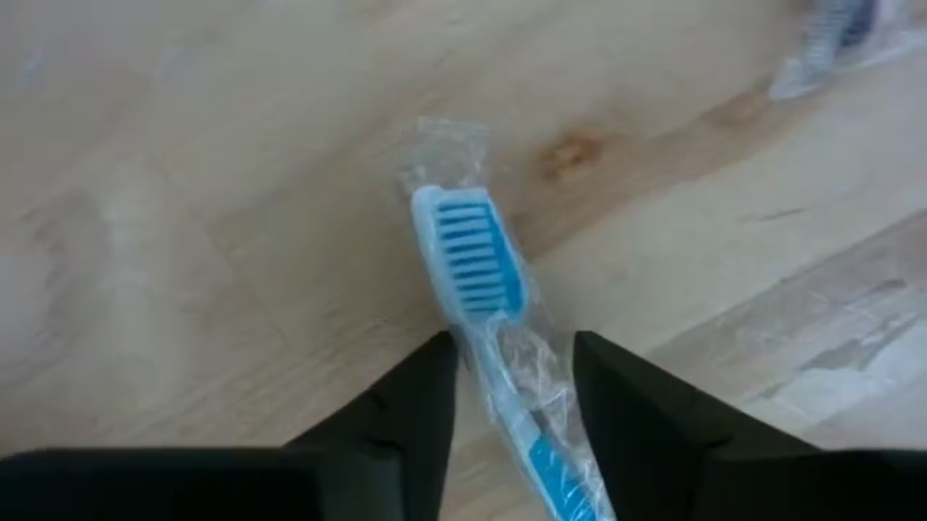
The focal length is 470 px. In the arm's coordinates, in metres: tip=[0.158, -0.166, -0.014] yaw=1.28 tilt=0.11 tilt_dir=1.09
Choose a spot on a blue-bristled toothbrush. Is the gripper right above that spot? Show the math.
Blue-bristled toothbrush: at (468, 252)
Going straight down, the gripper lands at: (510, 346)
Gap right in the image ≈ -0.010 m
Gap up in the image ≈ 0.026 m
Image right, in the arm's axes = (cos(yaw), sin(yaw)) = (cos(1.28), sin(1.28)) = (0.287, 0.958)
Image up, in the arm's axes = (-sin(yaw), cos(yaw)) = (-0.958, 0.287)
Move = gap right × image right + gap up × image up = -0.010 × (0.287, 0.958) + 0.026 × (-0.958, 0.287) = (-0.028, -0.002) m
Goal = tip + move = (0.158, -0.166) + (-0.028, -0.002) = (0.130, -0.168) m
Distance to move = √((-0.028)² + (-0.002)²) = 0.028 m
Lined up (within 0.02 m)? 0.028 ≥ 0.02, so no
